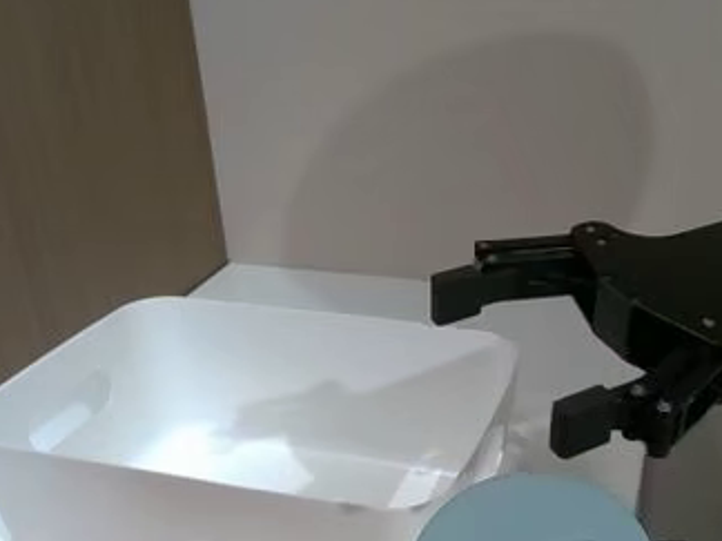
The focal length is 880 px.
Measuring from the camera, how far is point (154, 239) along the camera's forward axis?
892 millimetres

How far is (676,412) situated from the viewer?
0.805 ft

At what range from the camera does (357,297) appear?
917 mm

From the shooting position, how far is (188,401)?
68.7 cm

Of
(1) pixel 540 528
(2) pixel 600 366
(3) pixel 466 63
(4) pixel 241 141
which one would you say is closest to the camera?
(1) pixel 540 528

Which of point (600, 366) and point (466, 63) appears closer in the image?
point (600, 366)

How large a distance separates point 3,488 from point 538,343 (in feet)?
1.525

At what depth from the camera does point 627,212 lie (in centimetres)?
82.9

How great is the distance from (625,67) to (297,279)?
1.337 ft

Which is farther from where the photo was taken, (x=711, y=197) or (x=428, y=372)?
(x=711, y=197)

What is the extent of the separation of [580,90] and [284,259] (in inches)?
14.71

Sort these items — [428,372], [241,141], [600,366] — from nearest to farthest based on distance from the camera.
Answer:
[428,372] < [600,366] < [241,141]

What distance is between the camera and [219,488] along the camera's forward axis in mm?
450

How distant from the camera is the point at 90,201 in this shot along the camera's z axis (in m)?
0.804

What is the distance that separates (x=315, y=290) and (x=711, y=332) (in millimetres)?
691

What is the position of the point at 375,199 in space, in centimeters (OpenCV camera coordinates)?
(1.7, -7.3, 91.7)

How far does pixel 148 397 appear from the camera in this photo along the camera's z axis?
677 millimetres

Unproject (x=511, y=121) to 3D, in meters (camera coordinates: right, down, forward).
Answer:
(0.144, -0.142, 0.834)

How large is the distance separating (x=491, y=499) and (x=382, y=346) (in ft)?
1.445

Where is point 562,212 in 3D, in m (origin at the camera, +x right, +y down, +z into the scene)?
(0.199, -0.057, 0.852)

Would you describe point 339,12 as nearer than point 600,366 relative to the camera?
No

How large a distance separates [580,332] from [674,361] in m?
0.567

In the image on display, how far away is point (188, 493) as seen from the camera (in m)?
0.461
